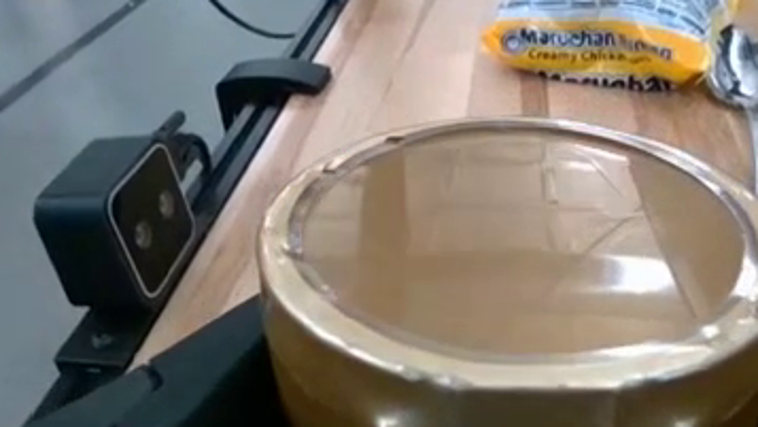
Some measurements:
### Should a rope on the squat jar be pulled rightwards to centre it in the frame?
no

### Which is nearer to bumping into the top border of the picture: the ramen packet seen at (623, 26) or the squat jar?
the ramen packet

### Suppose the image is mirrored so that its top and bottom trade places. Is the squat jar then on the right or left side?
right

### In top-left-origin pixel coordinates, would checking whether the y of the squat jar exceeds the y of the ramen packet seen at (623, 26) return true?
yes

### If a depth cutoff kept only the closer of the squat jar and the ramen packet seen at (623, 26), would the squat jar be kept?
yes

